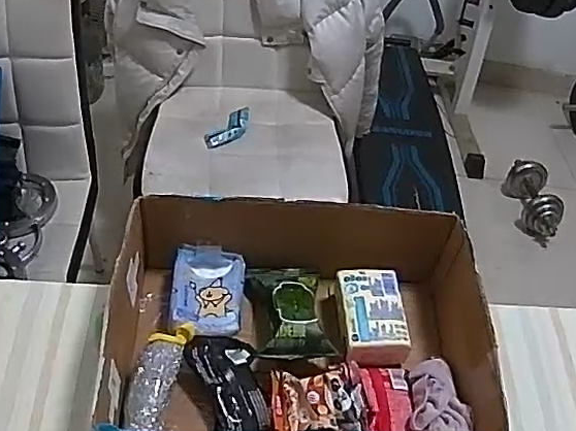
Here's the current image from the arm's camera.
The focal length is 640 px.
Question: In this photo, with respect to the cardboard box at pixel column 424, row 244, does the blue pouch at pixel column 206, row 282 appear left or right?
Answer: Left.

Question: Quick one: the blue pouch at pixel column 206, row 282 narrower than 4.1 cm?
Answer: No.

